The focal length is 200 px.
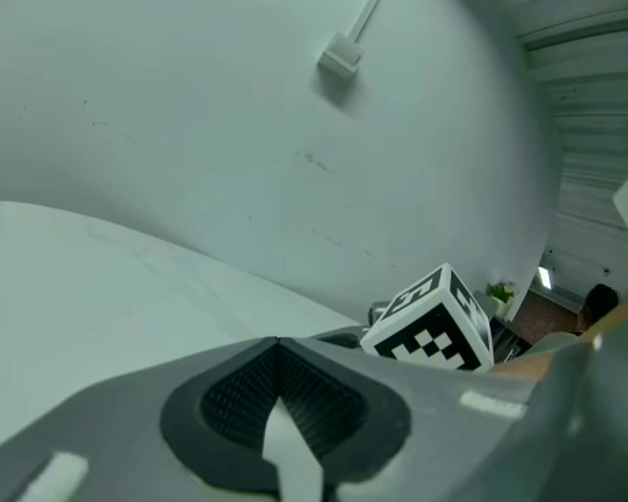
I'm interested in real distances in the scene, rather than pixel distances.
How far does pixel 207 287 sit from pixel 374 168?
473 mm

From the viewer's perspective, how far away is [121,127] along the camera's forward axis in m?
0.27

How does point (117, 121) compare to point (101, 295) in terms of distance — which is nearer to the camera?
point (101, 295)

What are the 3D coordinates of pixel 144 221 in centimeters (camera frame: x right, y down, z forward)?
(-36.7, -6.3, 35.0)

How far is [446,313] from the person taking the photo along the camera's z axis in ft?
0.36

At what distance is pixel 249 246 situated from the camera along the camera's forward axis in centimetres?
45.2

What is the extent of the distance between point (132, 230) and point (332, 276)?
491 millimetres

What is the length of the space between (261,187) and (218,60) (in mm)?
305

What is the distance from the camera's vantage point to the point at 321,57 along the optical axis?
35.8cm

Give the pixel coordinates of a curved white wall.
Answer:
(243,91)

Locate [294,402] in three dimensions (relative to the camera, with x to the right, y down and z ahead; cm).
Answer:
(-0.7, 7.8, 9.4)

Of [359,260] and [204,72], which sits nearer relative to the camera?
[204,72]

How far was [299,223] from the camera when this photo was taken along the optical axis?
0.48 m

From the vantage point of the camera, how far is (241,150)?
38.3 cm

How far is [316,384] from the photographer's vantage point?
3.14 inches

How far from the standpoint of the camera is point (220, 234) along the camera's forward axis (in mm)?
420

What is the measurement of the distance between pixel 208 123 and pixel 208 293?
0.34 meters

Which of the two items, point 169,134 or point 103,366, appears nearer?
point 103,366
